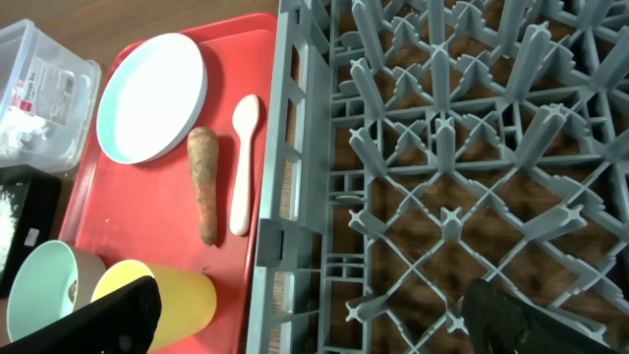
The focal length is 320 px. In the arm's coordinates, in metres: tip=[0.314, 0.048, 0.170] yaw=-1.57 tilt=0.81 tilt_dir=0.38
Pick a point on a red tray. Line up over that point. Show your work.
Red tray: pixel (132, 220)
Spot straight below the gripper: (391, 284)
Offset right in the image ≈ -0.309 m
Offset up in the image ≈ 0.069 m
Image right, in the arm's axes = (cos(yaw), sin(yaw)) = (cos(-1.57), sin(-1.57)) = (0.001, -1.000)
Image up, in the arm's axes = (-sin(yaw), cos(yaw)) = (1.000, 0.001)
Move = offset right · image right + offset up · image up = -0.309 · (0.001, -1.000) + 0.069 · (1.000, 0.001) = (0.069, 0.309) m
Target = tip + move = (0.314, 0.048) + (0.069, 0.309) = (0.383, 0.357) m
Length of the move = √(0.069² + 0.309²) = 0.317 m
Lined up before moving (within 0.02 m)? 0.317 ≥ 0.02, so no
